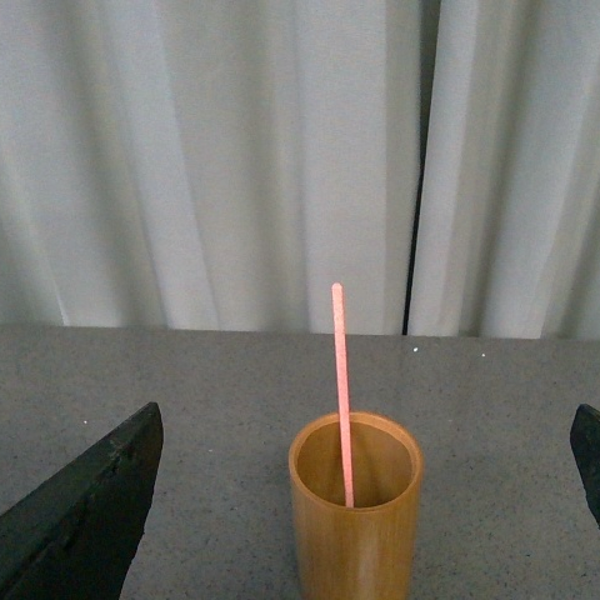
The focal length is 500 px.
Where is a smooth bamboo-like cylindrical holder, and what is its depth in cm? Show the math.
Pixel: (354, 550)
Edge pixels: (293, 506), (418, 506)
Span in the image = 418 - 293 = 125 px
Actual span ≈ 7.3 cm
Distance = focal length × actual span / span in the image = 500 × 7.3 / 125 = 29.2 cm
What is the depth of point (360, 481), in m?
0.350
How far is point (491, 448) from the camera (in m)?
0.477
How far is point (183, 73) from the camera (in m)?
0.495
